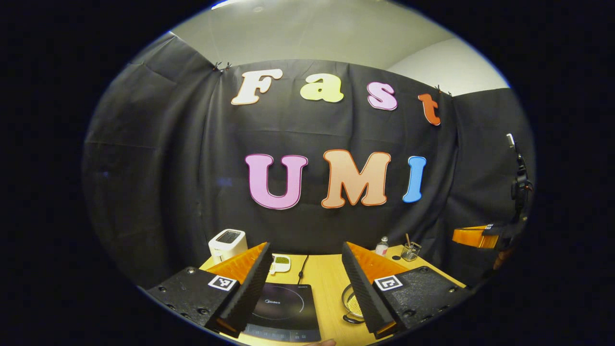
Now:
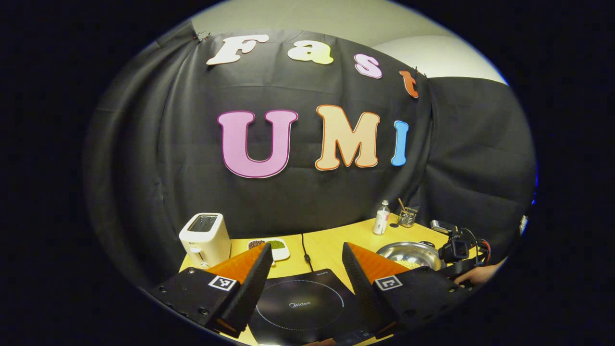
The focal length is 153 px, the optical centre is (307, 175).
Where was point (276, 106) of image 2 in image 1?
[291, 151]
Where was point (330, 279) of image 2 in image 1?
[306, 292]
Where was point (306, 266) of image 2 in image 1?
[297, 280]
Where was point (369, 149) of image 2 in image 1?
[377, 189]
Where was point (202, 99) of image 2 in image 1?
[231, 141]
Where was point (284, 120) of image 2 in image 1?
[296, 165]
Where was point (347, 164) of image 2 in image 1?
[352, 203]
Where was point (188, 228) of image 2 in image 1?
[216, 239]
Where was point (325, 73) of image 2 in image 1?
[335, 112]
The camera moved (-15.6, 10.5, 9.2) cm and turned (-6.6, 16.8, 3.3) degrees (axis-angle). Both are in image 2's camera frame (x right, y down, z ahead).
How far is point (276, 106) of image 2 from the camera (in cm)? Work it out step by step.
In image 1: (291, 151)
Lens distortion: too large to triangulate
Estimated depth: about 51.2 cm
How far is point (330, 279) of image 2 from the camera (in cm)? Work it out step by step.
In image 1: (306, 292)
Lens distortion: too large to triangulate
Estimated depth: about 31.5 cm
